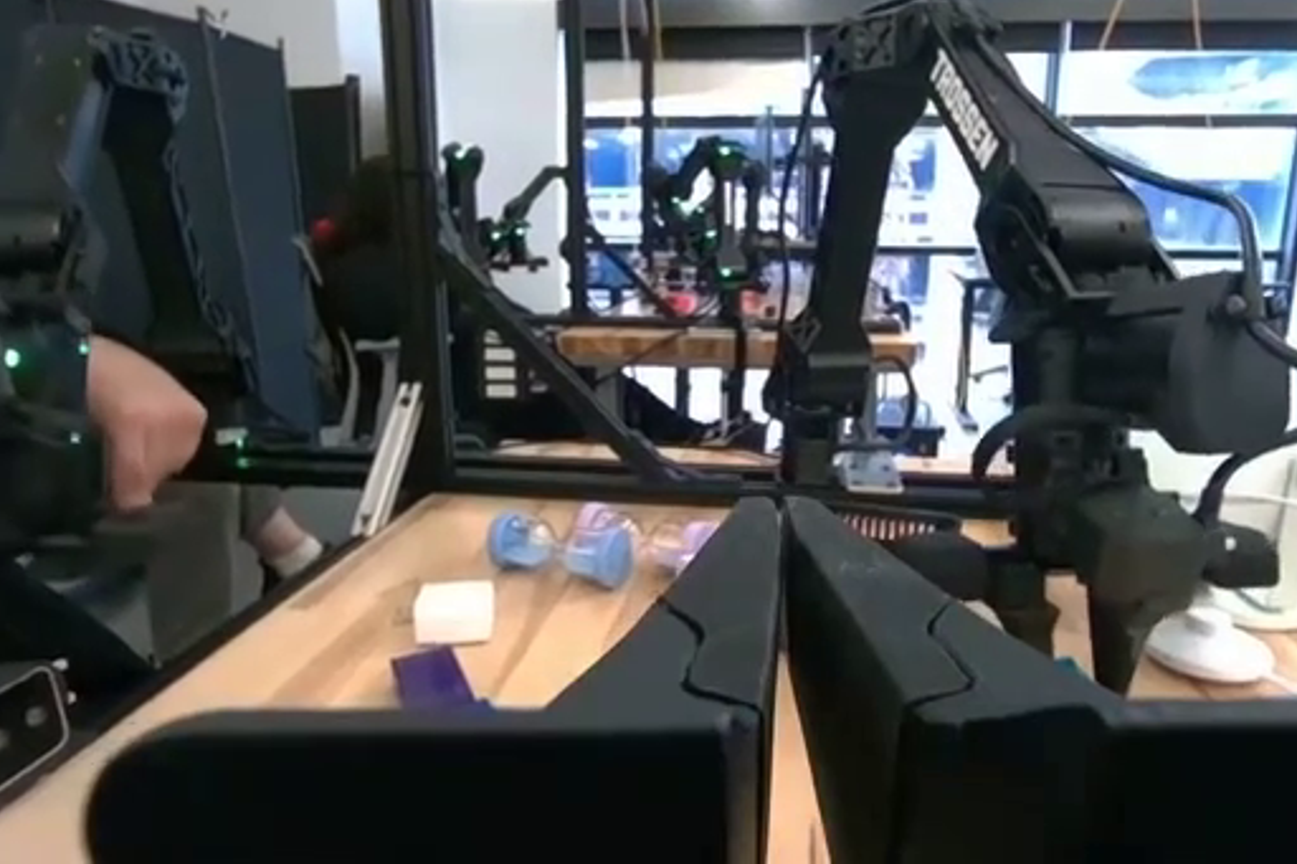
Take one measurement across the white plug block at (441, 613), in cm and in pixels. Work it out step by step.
Actual size ≈ 4.8 cm
Opposite edges: (414, 613), (492, 613)
Size in the image = 492 - 414 = 78 px
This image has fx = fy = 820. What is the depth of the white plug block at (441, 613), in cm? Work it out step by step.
Depth = focal length × actual size / size in the image = 820 × 4.8 / 78 = 50.5 cm
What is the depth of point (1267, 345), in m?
0.336
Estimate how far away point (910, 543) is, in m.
0.423
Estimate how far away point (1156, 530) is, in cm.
35.5
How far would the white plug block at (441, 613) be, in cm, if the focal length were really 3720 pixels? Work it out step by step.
Depth = focal length × actual size / size in the image = 3720 × 4.8 / 78 = 228.9 cm
